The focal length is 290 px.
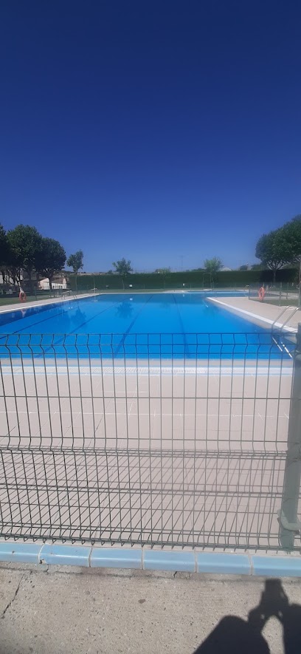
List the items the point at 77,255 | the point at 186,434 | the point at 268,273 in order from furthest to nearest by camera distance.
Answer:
the point at 77,255, the point at 268,273, the point at 186,434

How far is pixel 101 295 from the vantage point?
28.8 meters

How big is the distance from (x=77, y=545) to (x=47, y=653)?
448mm

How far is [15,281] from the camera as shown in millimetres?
33000

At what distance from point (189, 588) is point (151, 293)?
2904cm

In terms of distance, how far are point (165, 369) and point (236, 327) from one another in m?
7.00

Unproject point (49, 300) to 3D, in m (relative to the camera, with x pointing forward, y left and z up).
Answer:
(21.25, 7.46, 1.97)

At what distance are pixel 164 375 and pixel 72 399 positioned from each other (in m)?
1.62

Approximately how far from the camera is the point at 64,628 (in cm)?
129

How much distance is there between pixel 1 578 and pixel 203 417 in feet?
7.40

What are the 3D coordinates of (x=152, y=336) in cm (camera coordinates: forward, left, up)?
(996, -6, -33)

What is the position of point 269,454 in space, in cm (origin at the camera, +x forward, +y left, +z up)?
(163, -68, -72)

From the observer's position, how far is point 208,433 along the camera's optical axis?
292 centimetres

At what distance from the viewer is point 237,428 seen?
304 centimetres

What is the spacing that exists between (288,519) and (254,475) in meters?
0.73

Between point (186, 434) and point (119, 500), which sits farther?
point (186, 434)

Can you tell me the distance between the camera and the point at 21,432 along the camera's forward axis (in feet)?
9.89

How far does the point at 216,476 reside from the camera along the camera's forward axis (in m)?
2.24

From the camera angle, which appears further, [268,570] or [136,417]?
[136,417]

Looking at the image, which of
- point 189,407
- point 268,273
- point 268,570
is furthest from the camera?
point 268,273

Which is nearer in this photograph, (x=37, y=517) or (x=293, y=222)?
(x=37, y=517)

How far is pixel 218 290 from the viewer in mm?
31406

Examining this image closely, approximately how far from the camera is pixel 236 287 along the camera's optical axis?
35562 mm
